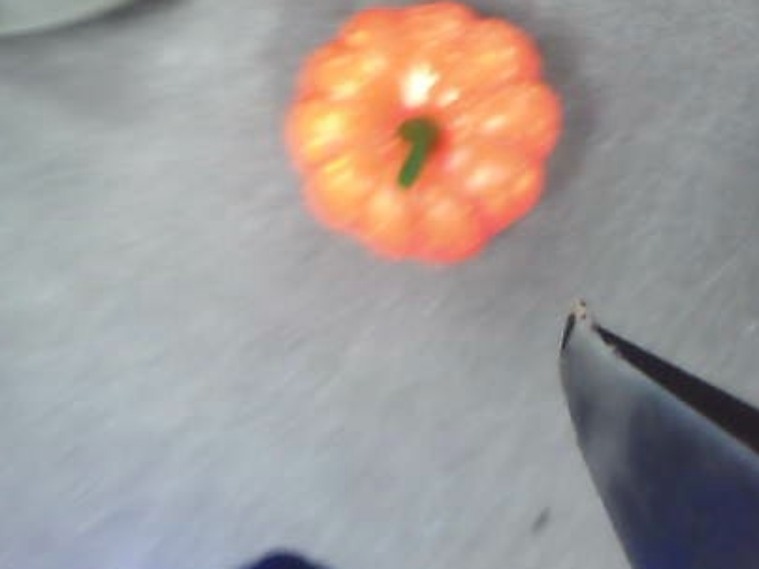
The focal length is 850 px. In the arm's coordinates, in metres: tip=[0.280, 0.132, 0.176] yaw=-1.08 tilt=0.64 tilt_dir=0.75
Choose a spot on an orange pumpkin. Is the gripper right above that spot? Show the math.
Orange pumpkin: at (424, 119)
Going straight down, the gripper lands at: (353, 362)
Offset right in the image ≈ 0.026 m
Offset up in the image ≈ 0.069 m
Image right, in the arm's axes = (cos(yaw), sin(yaw)) = (cos(-1.08), sin(-1.08)) = (0.471, -0.882)
Image up, in the arm's axes = (-sin(yaw), cos(yaw)) = (0.882, 0.471)
Move = offset right · image right + offset up · image up = 0.026 · (0.471, -0.882) + 0.069 · (0.882, 0.471) = (0.073, 0.010) m
Goal = tip + move = (0.280, 0.132) + (0.073, 0.010) = (0.353, 0.142) m
Distance to move = √(0.073² + 0.010²) = 0.074 m
Lined up (within 0.02 m)? 0.074 ≥ 0.02, so no
